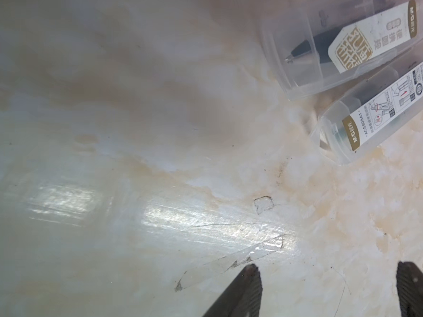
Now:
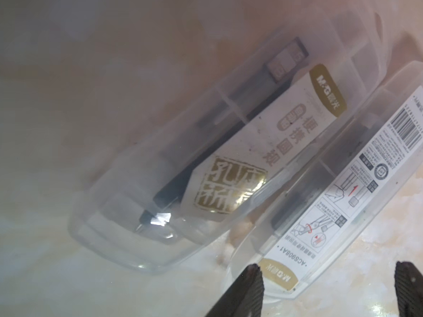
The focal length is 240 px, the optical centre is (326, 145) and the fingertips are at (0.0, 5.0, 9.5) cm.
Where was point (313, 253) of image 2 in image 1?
[372, 128]
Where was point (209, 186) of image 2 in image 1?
[346, 44]
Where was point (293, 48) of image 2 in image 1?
out of view
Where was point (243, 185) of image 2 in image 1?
[360, 54]
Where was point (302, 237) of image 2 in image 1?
[371, 112]
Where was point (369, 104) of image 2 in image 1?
[420, 44]
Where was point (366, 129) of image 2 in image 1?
[418, 57]
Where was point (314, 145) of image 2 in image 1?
[396, 50]
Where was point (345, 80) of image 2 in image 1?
[420, 18]
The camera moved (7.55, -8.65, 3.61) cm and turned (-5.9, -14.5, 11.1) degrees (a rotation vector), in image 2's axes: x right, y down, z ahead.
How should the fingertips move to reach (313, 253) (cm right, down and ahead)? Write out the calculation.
Same point in image 1: (372, 128)
Lens distortion: small
With the camera's turn undone = (372, 128) rotated by (5.9, 14.5, -11.1) degrees = (433, 85)
Parallax in y = 85 − 253 = -168 px
Pixels from centre = 85 − 145 = -60 px
Depth = (focal length × move down − pixels from centre × move ahead) ÷ parallax = (240 × (-8.65) − (-60) × 3.61) ÷ (-168) = (-2076 − (-216.6)) ÷ (-168) = -1859.4 ÷ (-168) = 11.1 cm
Right of the camera ≈ -0.6 cm
Down from the camera ≈ 4.7 cm
From the fingertips = (right, down, depth) − fingertips = (-0.6, 4.7, 11.1) − (0.0, 5.0, 9.5) = (-0.6, -0.3, 1.6) cm
Would closing now pinch that exact spot? no
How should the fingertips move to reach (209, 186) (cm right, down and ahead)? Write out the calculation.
Same point in image 1: (346, 44)
Lens distortion: small
With the camera's turn undone = (346, 44) rotated by (5.9, 14.5, -11.1) degrees = (387, 0)
Parallax in y = 0 − 186 = -186 px
Pixels from centre = 0 − 145 = -145 px
Depth = (focal length × move down − pixels from centre × move ahead) ÷ parallax = (240 × (-8.65) − (-145) × 3.61) ÷ (-186) = (-2076 − (-523.45)) ÷ (-186) = -1552.55 ÷ (-186) = 8.3 cm
Right of the camera = (x − centre x) × depth ÷ focal length = (209 − 326) × 8.3 ÷ 240 = -4.0 cm
Down from the camera = (y − centre y) × depth ÷ focal length = (186 − 145) × 8.3 ÷ 240 = 1.4 cm
From the fingertips = (right, down, depth) − fingertips = (-4.0, 1.4, 8.3) − (0.0, 5.0, 9.5) = (-4.0, -3.6, -1.2) cm
Would closing now pinch that exact spot? no
